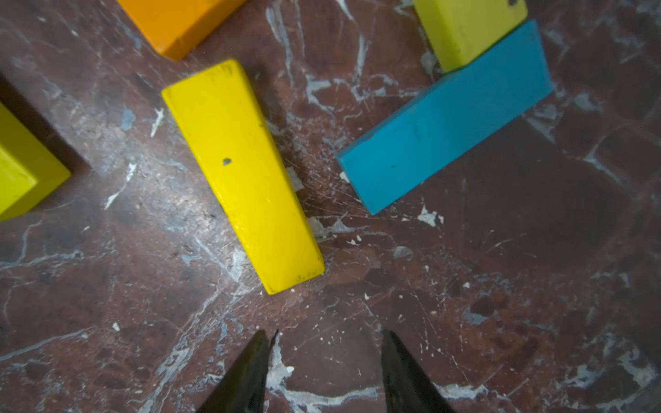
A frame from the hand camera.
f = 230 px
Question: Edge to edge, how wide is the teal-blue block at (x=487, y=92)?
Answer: 3.1cm

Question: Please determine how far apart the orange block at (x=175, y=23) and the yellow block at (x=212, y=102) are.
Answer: 2.5cm

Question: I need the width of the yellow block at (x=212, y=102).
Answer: 3.0cm

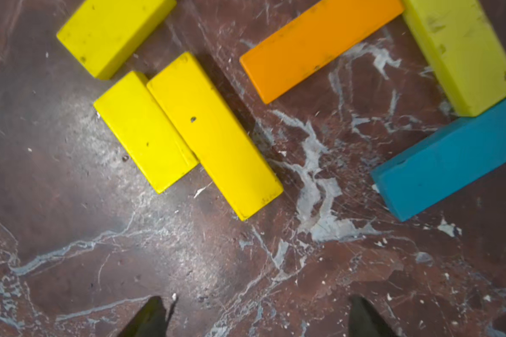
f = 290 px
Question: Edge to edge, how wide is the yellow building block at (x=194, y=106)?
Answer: 3.0cm

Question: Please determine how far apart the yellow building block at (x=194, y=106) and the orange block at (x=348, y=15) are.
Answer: 9.4cm

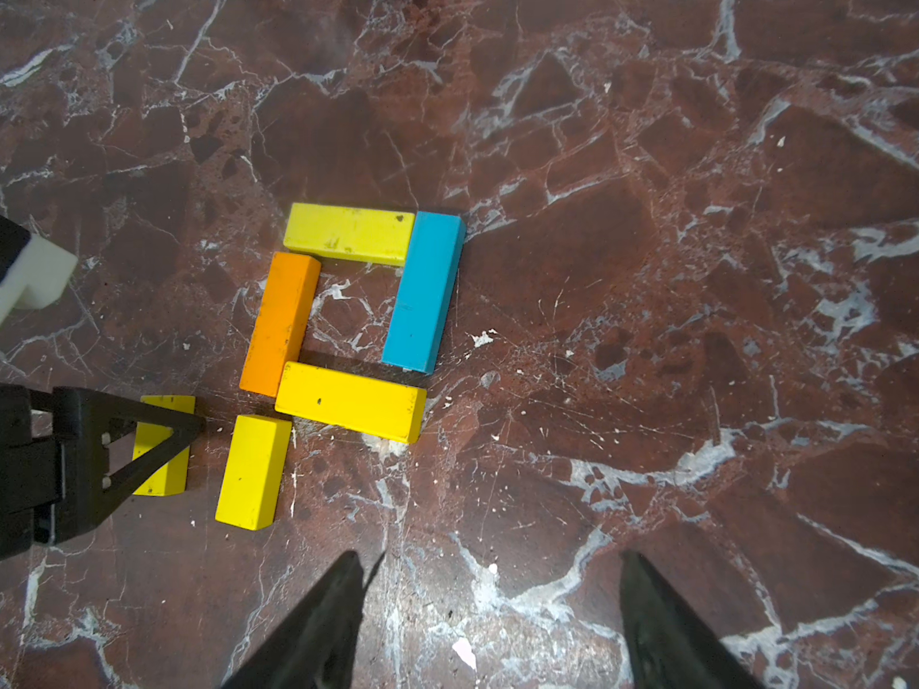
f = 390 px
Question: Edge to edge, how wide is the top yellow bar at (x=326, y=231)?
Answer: 3.1cm

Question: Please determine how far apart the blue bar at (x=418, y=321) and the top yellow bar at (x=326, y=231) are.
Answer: 8.8cm

